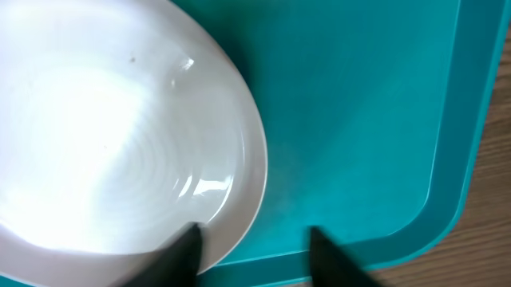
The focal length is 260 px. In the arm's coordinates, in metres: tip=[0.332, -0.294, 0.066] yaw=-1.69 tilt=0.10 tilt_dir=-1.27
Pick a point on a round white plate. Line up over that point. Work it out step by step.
Round white plate: pixel (133, 159)
Spot straight below the gripper: (246, 164)
Gap right in the picture ≈ -0.063 m
Gap up in the picture ≈ 0.002 m
Picture right, in the arm's axes = (cos(yaw), sin(yaw)) = (cos(-1.69), sin(-1.69)) = (-0.119, -0.993)
Picture up, in the arm's axes = (-sin(yaw), cos(yaw)) = (0.993, -0.119)
Move = gap right × picture right + gap up × picture up = -0.063 × (-0.119, -0.993) + 0.002 × (0.993, -0.119) = (0.009, 0.062) m
Goal = tip + move = (0.332, -0.294) + (0.009, 0.062) = (0.341, -0.232) m
Length of the move = √(0.009² + 0.062²) = 0.063 m
Lined up to begin with (within 0.02 m)? 0.063 ≥ 0.02, so no
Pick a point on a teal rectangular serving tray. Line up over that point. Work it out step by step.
Teal rectangular serving tray: pixel (368, 71)
Spot straight below the gripper: (246, 164)
Gap right in the picture ≈ 0.068 m
Gap up in the picture ≈ 0.049 m
Picture right, in the arm's axes = (cos(yaw), sin(yaw)) = (cos(-1.69), sin(-1.69)) = (-0.119, -0.993)
Picture up, in the arm's axes = (-sin(yaw), cos(yaw)) = (0.993, -0.119)
Move = gap right × picture right + gap up × picture up = 0.068 × (-0.119, -0.993) + 0.049 × (0.993, -0.119) = (0.041, -0.073) m
Goal = tip + move = (0.332, -0.294) + (0.041, -0.073) = (0.373, -0.367) m
Length of the move = √(0.041² + (-0.073)²) = 0.084 m
Lined up to begin with (within 0.02 m)? 0.084 ≥ 0.02, so no
